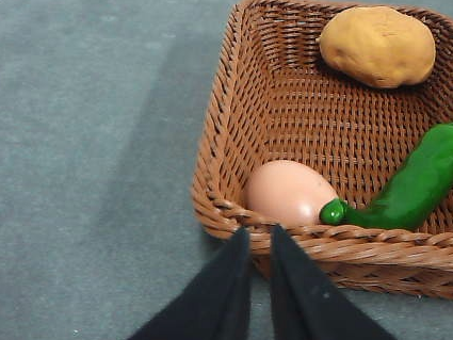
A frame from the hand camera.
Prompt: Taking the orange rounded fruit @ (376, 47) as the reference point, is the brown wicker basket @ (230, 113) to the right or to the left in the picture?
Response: left

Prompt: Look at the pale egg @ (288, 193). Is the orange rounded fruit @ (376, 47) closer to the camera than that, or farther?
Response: farther

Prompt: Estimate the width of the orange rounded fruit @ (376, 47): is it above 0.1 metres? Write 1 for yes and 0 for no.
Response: 0

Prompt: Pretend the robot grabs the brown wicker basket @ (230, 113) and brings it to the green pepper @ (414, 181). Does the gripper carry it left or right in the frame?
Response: right

